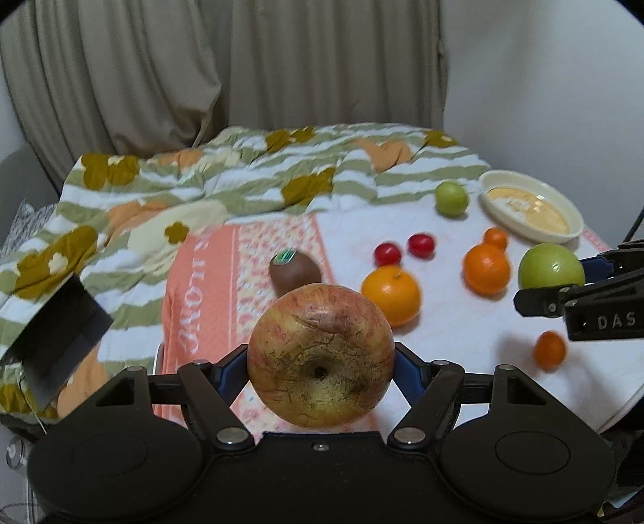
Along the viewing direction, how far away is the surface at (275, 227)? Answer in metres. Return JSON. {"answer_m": 0.409}
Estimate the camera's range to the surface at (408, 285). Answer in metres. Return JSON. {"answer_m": 0.265}
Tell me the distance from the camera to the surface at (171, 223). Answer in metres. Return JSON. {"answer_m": 0.707}
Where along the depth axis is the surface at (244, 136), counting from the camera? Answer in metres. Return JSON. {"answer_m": 1.144}
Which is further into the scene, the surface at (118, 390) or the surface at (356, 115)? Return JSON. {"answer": "surface at (356, 115)"}
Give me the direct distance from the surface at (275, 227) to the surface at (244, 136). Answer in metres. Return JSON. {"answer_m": 0.951}
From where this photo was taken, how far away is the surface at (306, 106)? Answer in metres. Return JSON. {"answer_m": 1.308}
